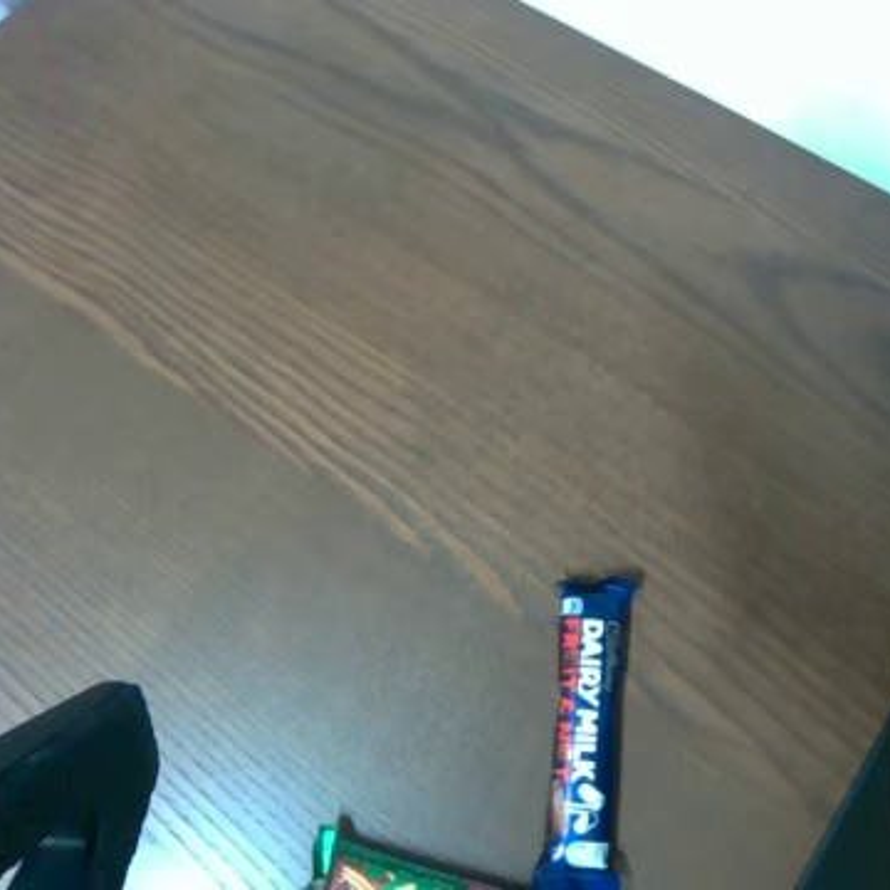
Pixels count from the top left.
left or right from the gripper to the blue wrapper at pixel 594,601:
right
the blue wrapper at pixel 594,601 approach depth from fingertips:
9.8 inches
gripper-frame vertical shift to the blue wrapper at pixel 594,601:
6.7 inches down
